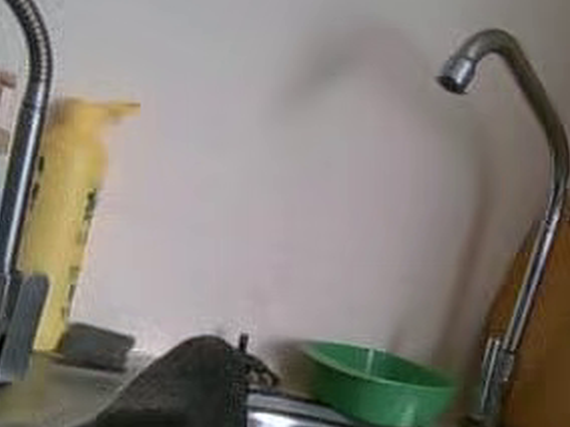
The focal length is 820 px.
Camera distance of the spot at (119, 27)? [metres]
About 0.649 metres.
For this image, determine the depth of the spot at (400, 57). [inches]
About 30.3 inches.
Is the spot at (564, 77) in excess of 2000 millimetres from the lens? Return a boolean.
False
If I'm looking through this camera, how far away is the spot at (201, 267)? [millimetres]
About 693 millimetres.
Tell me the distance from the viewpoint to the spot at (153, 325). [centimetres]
About 67.9 centimetres.
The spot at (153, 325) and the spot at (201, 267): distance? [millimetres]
About 63 millimetres.
